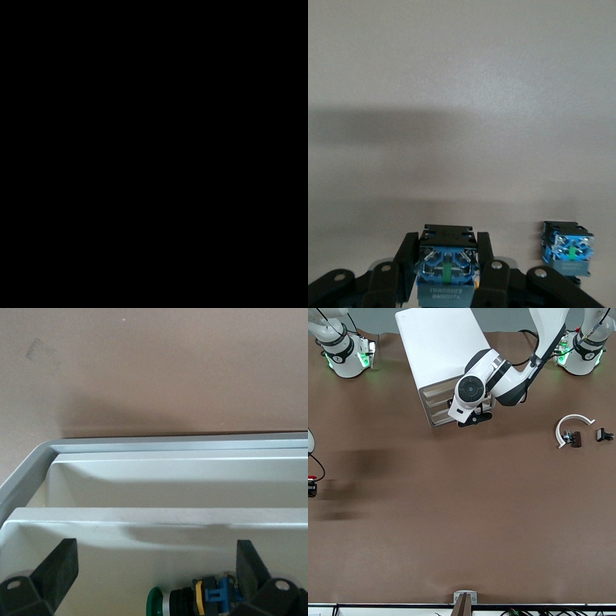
Vertically, in the gripper's view, how far is the green-capped button at (189, 604) from the jaws' center line?
Answer: Down: 4.5 centimeters.
Do I correct left or right to get aligned with the green-capped button at (189, 604)?
Answer: Right.
Depth estimate for the green-capped button at (189, 604), please.
Answer: 18.6 centimeters.
